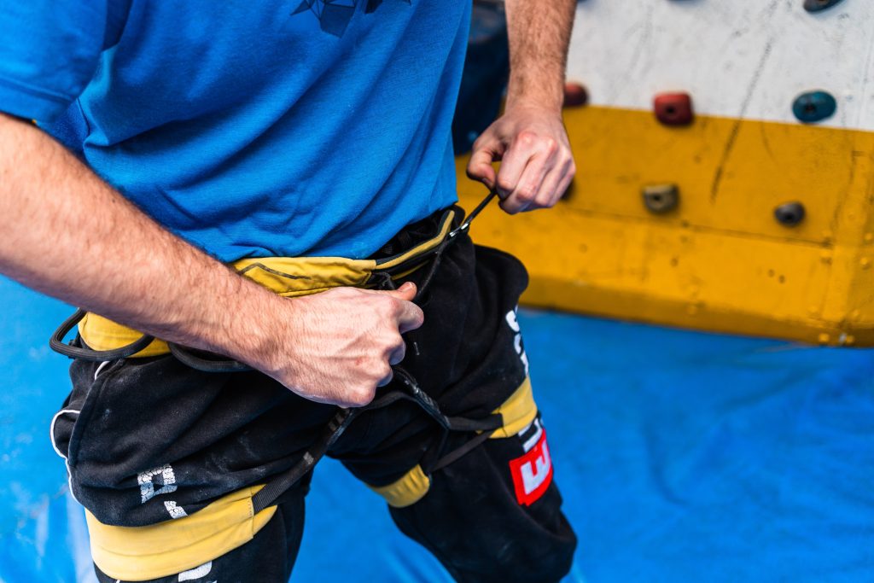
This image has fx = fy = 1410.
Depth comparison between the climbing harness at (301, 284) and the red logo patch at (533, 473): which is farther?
The red logo patch.
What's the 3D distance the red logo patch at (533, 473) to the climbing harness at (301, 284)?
About 0.372 m.
